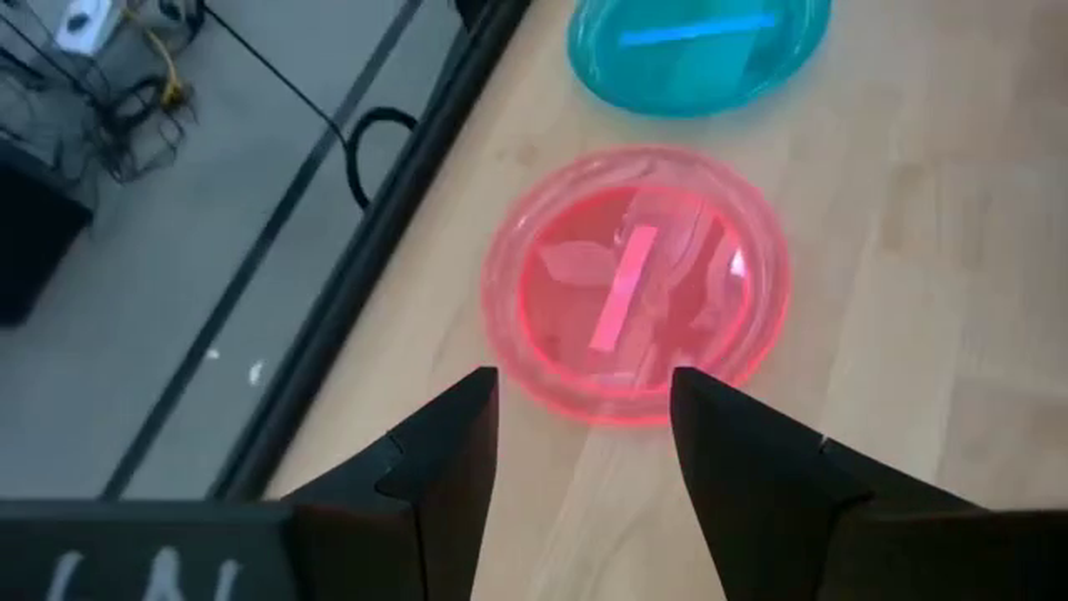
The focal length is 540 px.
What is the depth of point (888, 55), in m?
0.289
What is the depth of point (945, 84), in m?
0.274
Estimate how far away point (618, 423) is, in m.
0.254
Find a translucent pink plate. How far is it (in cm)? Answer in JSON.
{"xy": [634, 286], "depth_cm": 27.8}
